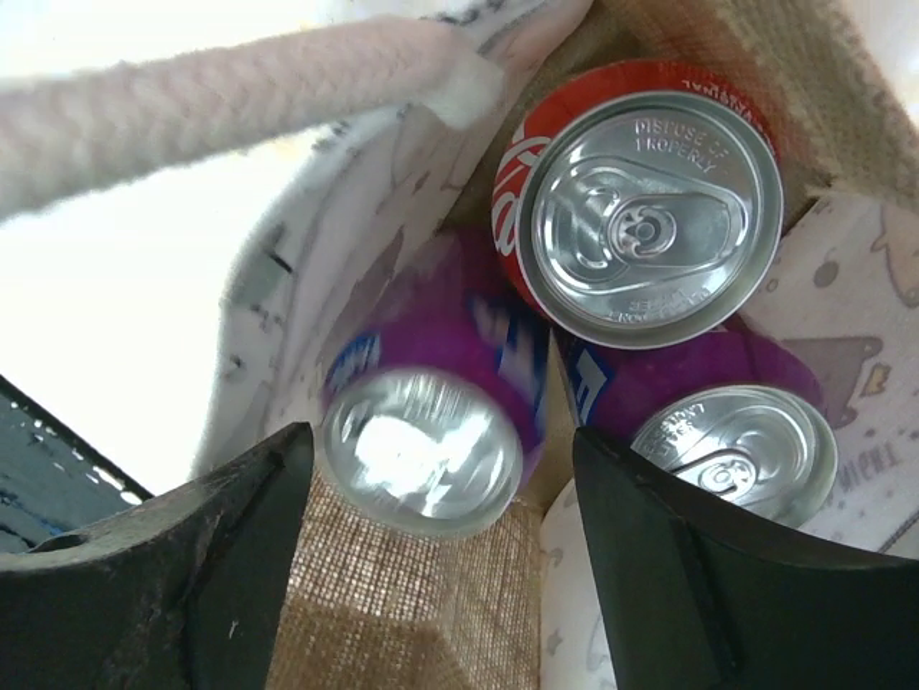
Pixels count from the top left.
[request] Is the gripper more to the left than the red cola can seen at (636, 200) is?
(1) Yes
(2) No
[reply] 1
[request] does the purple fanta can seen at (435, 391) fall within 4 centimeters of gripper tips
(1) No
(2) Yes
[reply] 2
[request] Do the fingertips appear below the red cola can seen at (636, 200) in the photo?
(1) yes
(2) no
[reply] 1
